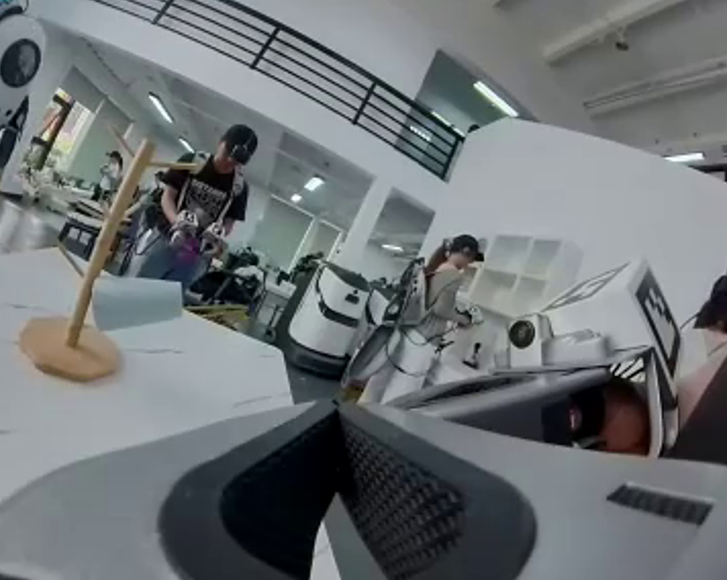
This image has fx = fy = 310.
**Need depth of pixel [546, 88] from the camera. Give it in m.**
4.041 m from the camera.

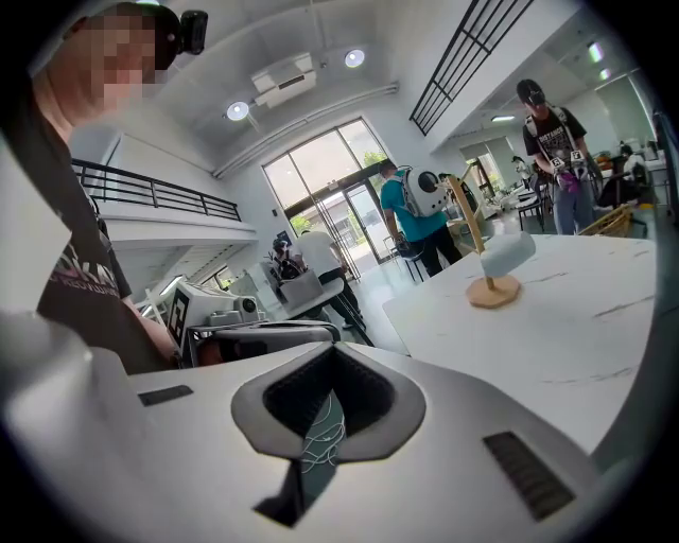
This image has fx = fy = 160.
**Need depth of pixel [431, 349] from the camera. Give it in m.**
0.327 m from the camera.

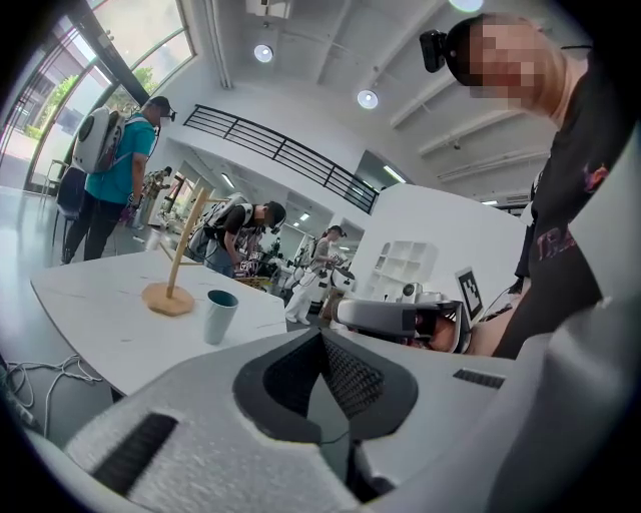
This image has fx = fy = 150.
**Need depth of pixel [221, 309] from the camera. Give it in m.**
0.287 m from the camera.

